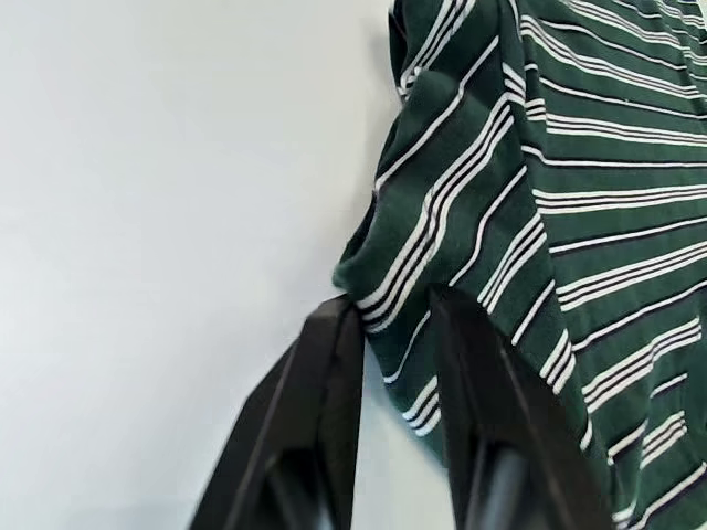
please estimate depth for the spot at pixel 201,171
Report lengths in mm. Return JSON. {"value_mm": 99}
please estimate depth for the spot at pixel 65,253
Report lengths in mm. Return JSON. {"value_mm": 84}
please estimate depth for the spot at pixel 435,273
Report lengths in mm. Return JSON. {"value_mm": 103}
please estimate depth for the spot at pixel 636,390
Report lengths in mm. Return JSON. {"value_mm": 145}
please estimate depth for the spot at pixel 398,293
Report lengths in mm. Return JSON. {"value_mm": 95}
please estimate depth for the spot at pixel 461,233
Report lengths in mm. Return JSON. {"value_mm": 113}
